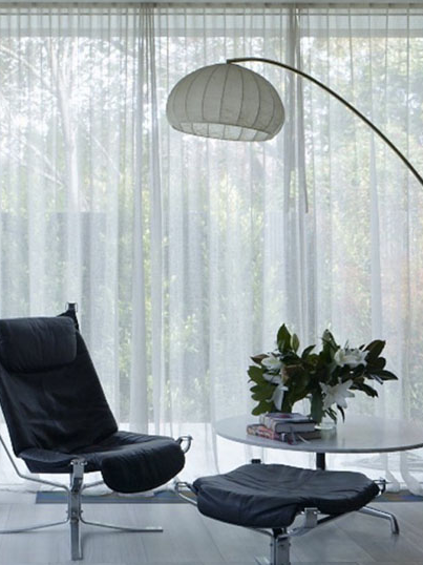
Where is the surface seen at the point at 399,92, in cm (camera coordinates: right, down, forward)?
(103, -103, 585)

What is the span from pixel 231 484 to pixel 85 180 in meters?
2.17

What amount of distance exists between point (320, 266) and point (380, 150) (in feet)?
2.32

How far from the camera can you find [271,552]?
4.09 meters

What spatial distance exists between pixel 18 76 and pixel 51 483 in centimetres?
226

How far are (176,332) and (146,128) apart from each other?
43.3 inches

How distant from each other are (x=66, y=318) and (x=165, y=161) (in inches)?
42.6

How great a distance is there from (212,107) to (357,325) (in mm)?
1821

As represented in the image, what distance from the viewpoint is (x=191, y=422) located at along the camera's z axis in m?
5.79

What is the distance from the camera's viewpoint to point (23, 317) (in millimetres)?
5377

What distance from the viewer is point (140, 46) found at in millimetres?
5701

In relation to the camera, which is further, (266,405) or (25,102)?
(25,102)

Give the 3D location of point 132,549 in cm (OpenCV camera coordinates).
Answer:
(-33, 111, 459)

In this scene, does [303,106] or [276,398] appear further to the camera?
[303,106]

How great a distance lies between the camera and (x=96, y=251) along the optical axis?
18.7ft

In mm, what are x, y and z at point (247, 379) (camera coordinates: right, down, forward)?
(188, 513, 5808)

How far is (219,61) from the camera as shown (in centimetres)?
578

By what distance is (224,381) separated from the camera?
5.80m

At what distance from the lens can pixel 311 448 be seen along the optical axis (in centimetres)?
435

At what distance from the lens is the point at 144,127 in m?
5.73

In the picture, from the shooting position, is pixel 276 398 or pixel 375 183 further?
pixel 375 183
